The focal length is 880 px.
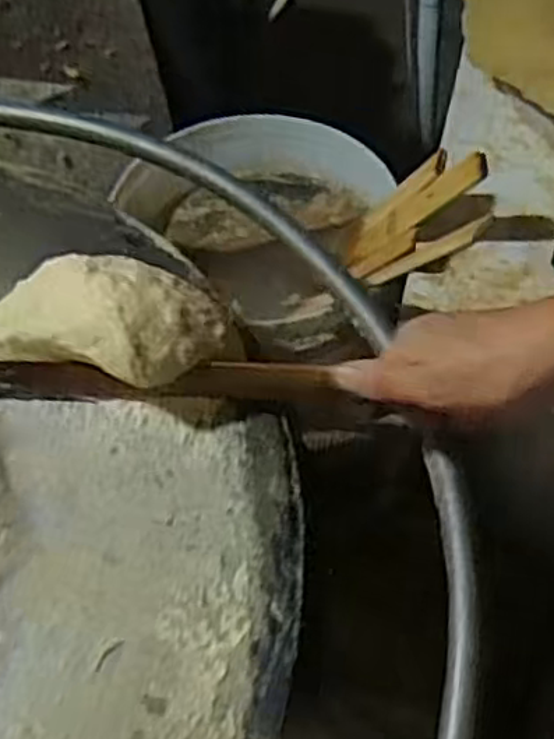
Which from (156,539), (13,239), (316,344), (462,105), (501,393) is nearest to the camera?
(501,393)

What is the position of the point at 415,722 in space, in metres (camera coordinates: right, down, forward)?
(0.163, 0.416, 1.015)

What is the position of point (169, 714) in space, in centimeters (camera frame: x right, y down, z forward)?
(-5.0, 16.3, 42.2)

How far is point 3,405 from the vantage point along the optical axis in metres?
0.527

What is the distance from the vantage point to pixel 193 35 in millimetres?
1001

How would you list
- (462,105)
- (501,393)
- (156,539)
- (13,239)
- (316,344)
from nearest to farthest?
1. (501,393)
2. (156,539)
3. (13,239)
4. (316,344)
5. (462,105)

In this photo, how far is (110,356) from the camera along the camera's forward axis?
0.472 m

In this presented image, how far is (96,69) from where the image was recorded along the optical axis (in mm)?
976

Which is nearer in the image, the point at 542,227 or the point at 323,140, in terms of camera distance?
the point at 542,227

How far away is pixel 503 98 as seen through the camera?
93.1 cm

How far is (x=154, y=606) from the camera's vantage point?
0.452m

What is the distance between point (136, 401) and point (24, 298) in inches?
3.26

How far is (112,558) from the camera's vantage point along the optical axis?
47.0 cm

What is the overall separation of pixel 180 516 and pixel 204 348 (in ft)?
0.297

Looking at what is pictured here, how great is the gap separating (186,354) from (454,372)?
0.145 m

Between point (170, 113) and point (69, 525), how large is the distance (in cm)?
66.8

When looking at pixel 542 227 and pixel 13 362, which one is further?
pixel 542 227

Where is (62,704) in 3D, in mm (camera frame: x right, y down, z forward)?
(-100, 159, 429)

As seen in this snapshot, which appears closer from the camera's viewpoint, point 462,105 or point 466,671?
point 466,671

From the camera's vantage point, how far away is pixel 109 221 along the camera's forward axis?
1.998ft

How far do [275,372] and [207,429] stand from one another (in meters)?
0.054

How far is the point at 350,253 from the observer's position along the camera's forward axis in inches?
34.52

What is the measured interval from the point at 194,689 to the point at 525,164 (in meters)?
0.659
